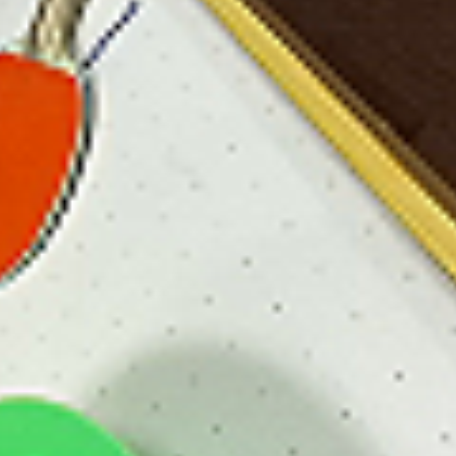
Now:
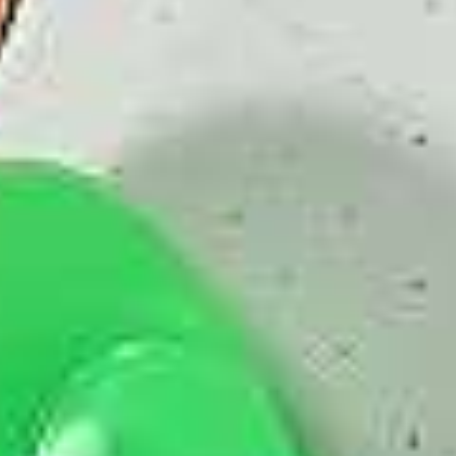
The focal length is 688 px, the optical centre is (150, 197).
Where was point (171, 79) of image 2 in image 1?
[181, 307]
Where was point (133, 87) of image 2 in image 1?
[153, 303]
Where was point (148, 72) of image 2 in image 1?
[165, 294]
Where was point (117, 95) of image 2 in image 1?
[141, 304]
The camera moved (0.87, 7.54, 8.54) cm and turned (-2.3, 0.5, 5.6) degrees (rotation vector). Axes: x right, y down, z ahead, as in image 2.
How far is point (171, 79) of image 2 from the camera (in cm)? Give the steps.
Match in image 1: (181, 307)
Lens distortion: small
Without the rotation = (181, 307) rotated by (2.3, -0.5, -5.6) degrees = (184, 276)
Shift in y = 276 − 79 = 197 px
Pixels from centre = 276 − 197 = 79 px
Depth = (focal length × move down − pixels from centre × move ahead) / shift = (688 × 7.54 − 79 × 8.54) / 197 = (5187.52 − 674.66) / 197 = 4512.86 / 197 = 22.9 cm
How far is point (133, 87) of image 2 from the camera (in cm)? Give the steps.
Match in image 1: (153, 303)
Lens distortion: small
Without the rotation = (153, 303) rotated by (2.3, -0.5, -5.6) degrees = (156, 274)
Shift in y = 274 − 87 = 187 px
Pixels from centre = 274 − 197 = 77 px
Depth = (focal length × move down − pixels from centre × move ahead) / shift = (688 × 7.54 − 77 × 8.54) / 187 = (5187.52 − 657.58) / 187 = 4529.94 / 187 = 24.2 cm
